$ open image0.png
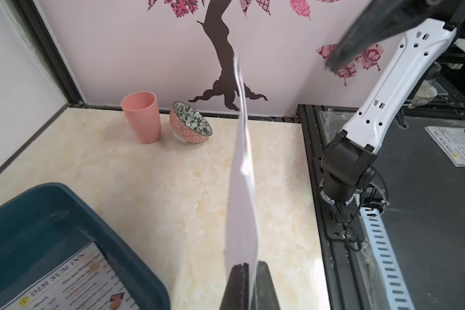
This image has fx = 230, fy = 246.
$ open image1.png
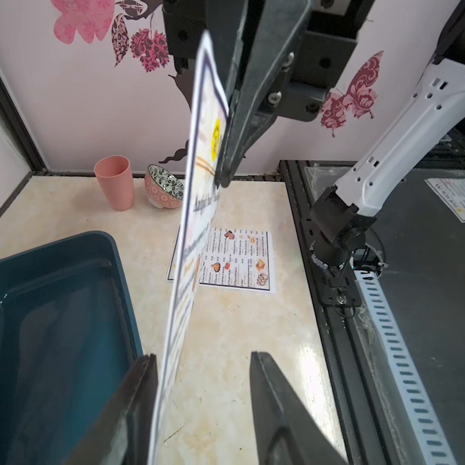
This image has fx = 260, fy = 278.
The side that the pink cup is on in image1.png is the left.
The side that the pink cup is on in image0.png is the left.
